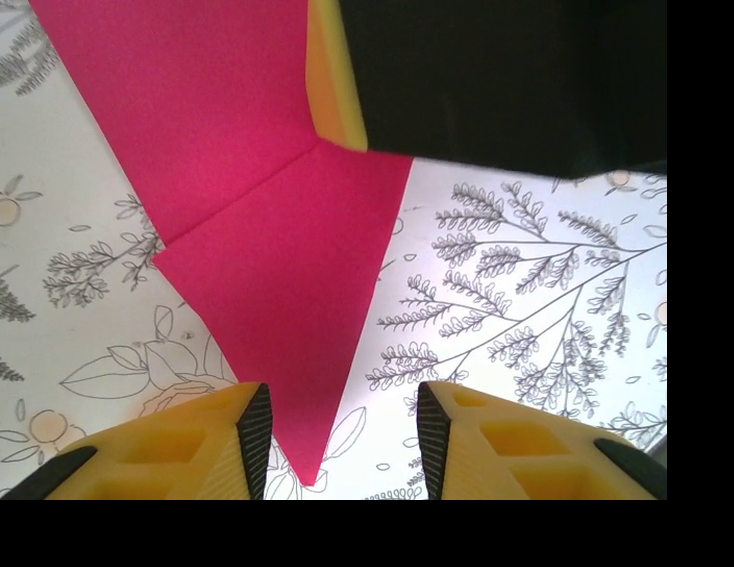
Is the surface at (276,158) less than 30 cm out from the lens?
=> Yes
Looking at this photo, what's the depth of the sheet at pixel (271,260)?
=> Roughly 13.1 cm
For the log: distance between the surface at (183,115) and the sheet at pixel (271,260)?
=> Roughly 5.3 cm
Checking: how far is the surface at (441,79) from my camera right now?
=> Roughly 5.8 cm
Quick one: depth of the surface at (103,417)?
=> Roughly 12.7 cm
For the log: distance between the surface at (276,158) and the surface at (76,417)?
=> Roughly 10.3 cm
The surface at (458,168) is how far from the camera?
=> Roughly 13.8 cm
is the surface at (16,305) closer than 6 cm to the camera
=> No
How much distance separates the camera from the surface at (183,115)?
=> Roughly 12.5 cm
